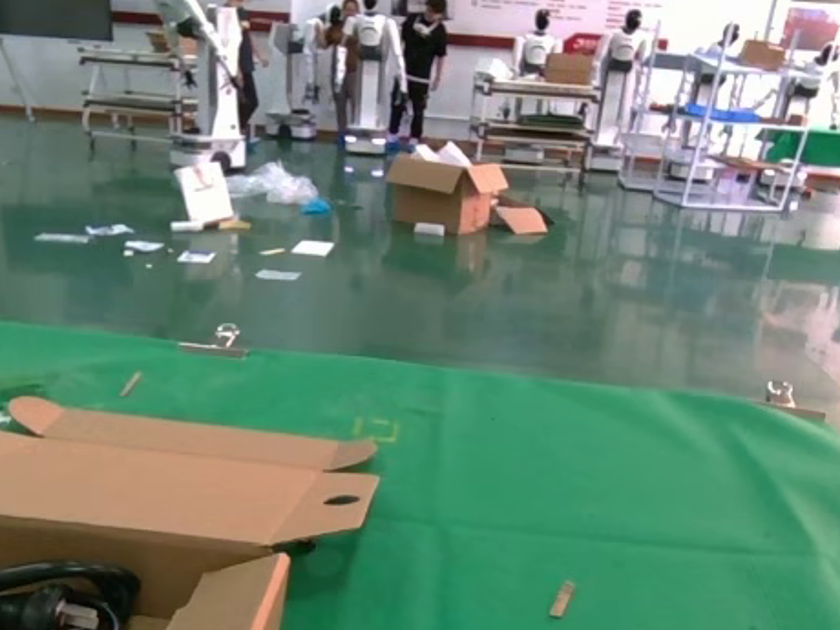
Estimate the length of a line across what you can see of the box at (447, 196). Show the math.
Actual size ≈ 56.4 cm
Endpoints: (391, 191), (489, 201)
Apparent size = √((489 - 391)² + (201 - 191)²) = 99 px
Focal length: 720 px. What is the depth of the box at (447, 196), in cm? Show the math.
Depth = focal length × actual size / apparent size = 720 × 56.4 / 99 = 410.2 cm
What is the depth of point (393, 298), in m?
3.195
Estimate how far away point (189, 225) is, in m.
3.819
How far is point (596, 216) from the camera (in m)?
4.586
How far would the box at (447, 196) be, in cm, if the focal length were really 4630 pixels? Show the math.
Depth = focal length × actual size / apparent size = 4630 × 56.4 / 99 = 2637.7 cm
